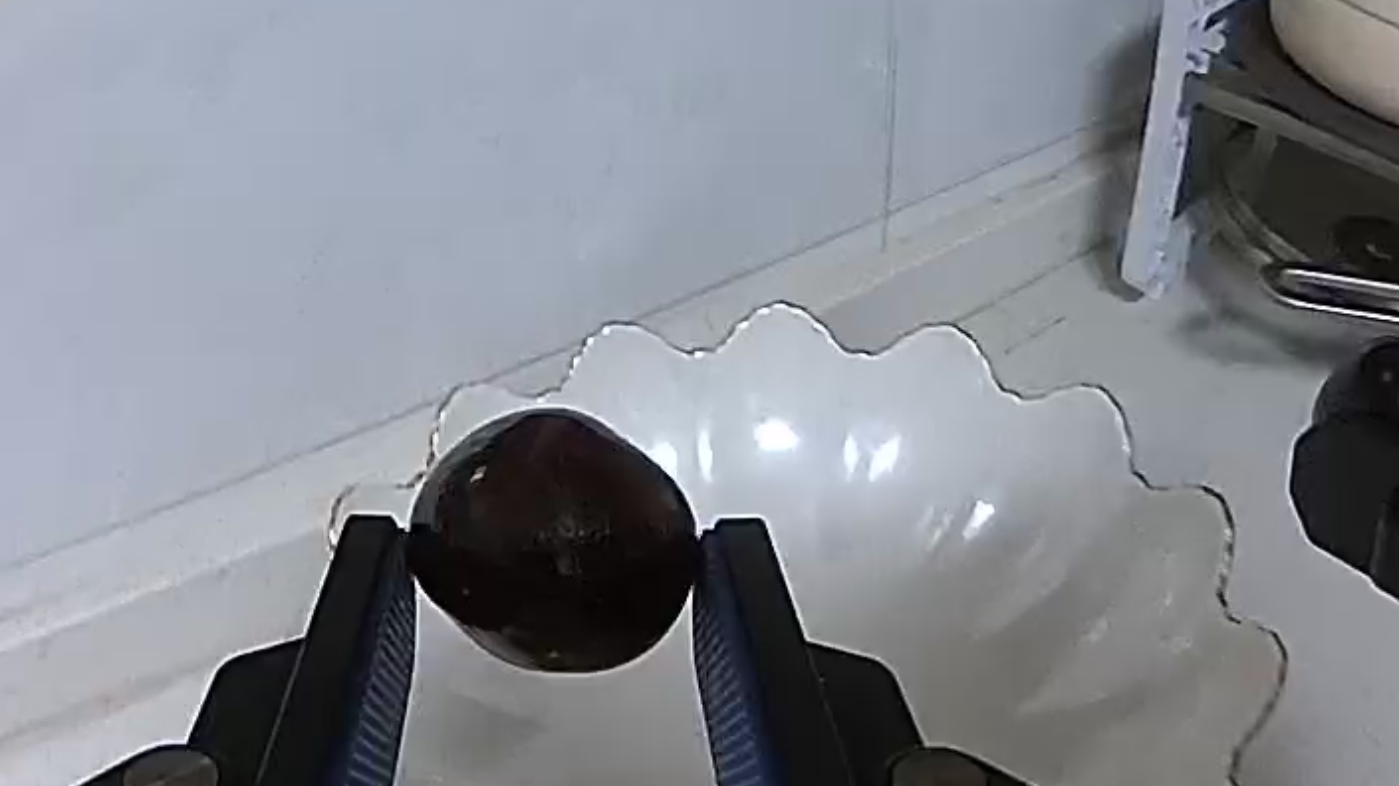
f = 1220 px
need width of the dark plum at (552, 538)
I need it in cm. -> 3.0 centimeters
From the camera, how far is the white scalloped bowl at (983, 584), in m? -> 0.385 meters
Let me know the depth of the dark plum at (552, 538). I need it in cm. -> 11.6 centimeters
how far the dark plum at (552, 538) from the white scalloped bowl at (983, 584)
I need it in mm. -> 318 millimeters
